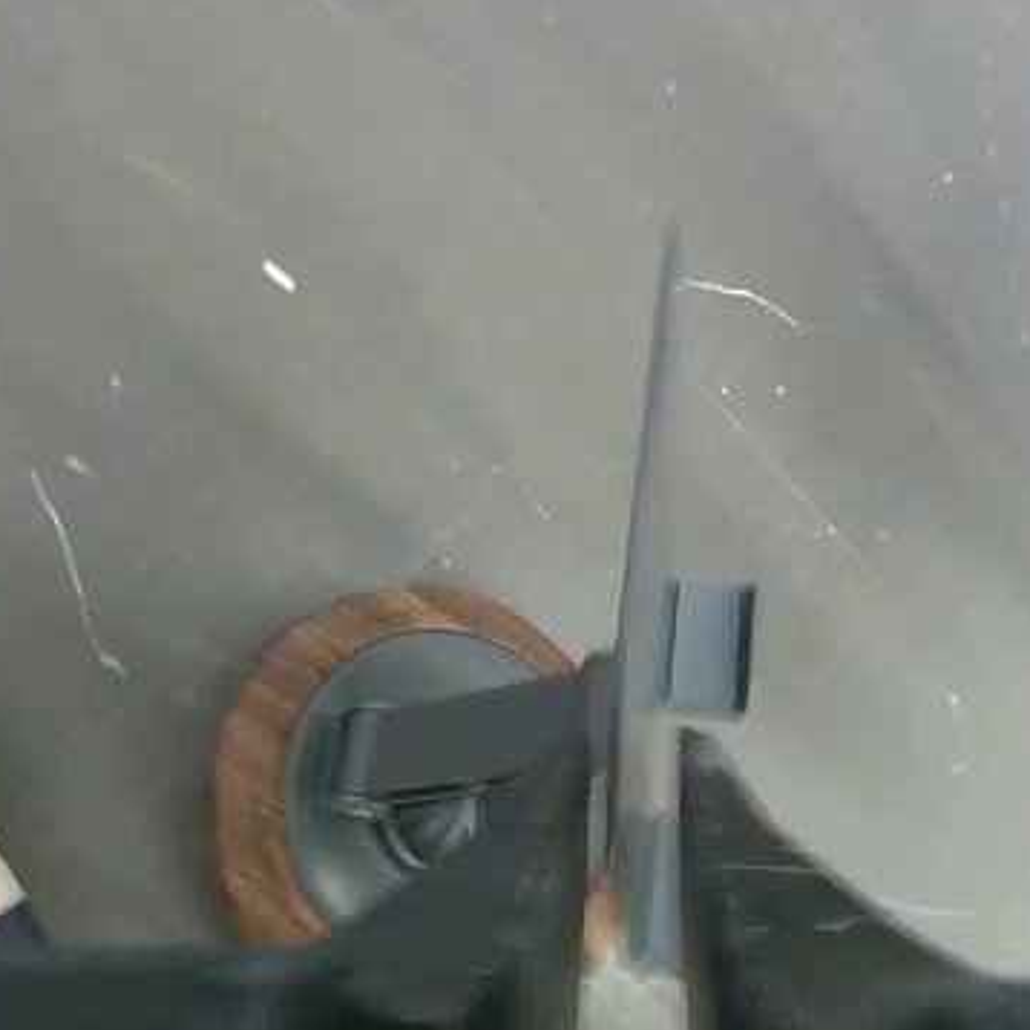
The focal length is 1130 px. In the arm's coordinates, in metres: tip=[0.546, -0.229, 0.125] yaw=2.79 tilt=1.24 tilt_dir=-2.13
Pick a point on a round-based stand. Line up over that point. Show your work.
Round-based stand: at (303, 867)
Where the gripper would land: (412, 829)
Offset right in the image ≈ -0.020 m
Offset up in the image ≈ -0.007 m
Image right, in the arm's axes = (cos(yaw), sin(yaw)) = (cos(2.79), sin(2.79)) = (-0.939, 0.344)
Image up, in the arm's axes = (-sin(yaw), cos(yaw)) = (-0.344, -0.939)
Move = offset right × image right + offset up × image up = -0.020 × (-0.939, 0.344) + (-0.007) × (-0.344, -0.939) = (0.021, 0.000) m
New position = tip + move = (0.546, -0.229) + (0.021, 0.000) = (0.567, -0.229) m
Distance to move = √(0.021² + 0.000²) = 0.021 m
Lined up to begin with (within 0.02 m)? 0.021 ≥ 0.02, so no
